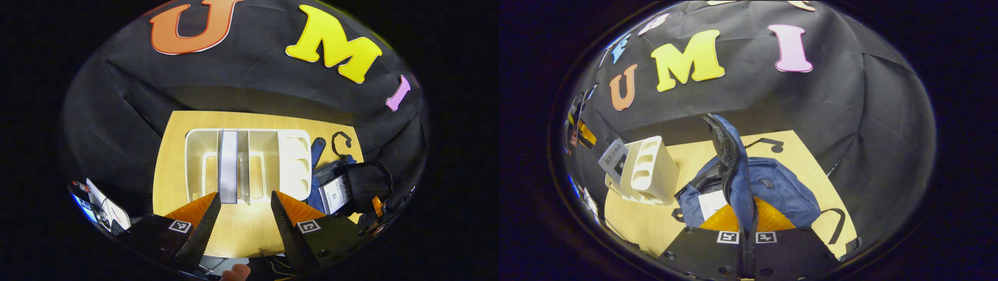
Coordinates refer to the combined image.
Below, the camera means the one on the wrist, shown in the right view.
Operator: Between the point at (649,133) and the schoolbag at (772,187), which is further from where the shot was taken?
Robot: The point at (649,133) is further away.
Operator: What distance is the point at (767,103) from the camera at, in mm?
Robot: The camera is 573mm from the point at (767,103).
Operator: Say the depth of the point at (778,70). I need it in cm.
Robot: 45.1cm, roughly.
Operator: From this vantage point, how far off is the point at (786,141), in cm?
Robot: Close to 64.2cm.
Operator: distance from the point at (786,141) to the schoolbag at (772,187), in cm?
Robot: roughly 34.8cm
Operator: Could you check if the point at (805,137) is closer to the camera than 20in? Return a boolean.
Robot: false
